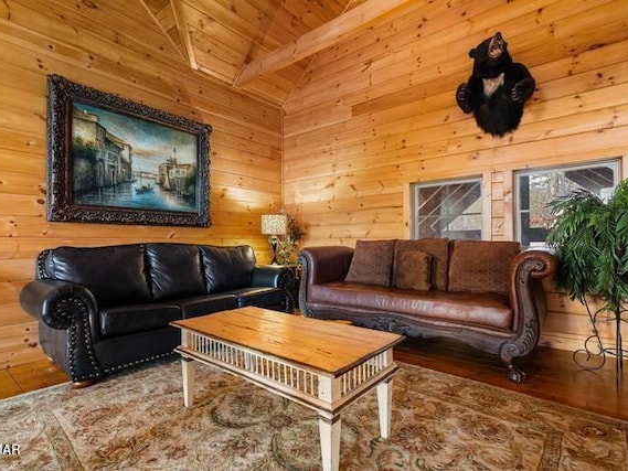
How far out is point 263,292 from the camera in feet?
10.3

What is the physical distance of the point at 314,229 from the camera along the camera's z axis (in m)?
4.47

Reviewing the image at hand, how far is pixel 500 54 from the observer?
2.73 meters

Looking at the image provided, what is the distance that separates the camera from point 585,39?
2626 millimetres

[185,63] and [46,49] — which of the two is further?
[185,63]

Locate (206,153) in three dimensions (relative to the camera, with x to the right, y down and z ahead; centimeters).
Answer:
(-124, -95, 384)

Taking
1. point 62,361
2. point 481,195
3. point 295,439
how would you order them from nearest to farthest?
point 295,439 < point 62,361 < point 481,195

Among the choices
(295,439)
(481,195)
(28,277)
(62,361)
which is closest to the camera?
(295,439)

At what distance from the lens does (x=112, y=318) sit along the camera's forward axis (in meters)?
2.15

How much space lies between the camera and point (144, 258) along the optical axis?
293 centimetres

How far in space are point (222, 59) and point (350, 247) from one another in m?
2.64

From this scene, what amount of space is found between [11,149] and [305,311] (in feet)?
8.89

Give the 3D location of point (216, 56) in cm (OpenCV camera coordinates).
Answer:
(-111, -204, 377)

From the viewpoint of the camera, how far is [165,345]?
2.39 metres

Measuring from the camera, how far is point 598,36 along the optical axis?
257 centimetres

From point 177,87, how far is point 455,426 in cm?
390

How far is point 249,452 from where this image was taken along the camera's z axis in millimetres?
1399

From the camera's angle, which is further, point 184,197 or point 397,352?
point 184,197

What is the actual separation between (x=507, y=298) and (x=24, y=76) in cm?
403

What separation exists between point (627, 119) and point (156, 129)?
4.13m

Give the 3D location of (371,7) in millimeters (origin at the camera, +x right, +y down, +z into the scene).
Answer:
(486, -1928, 2757)

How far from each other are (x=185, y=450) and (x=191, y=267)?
1945 mm
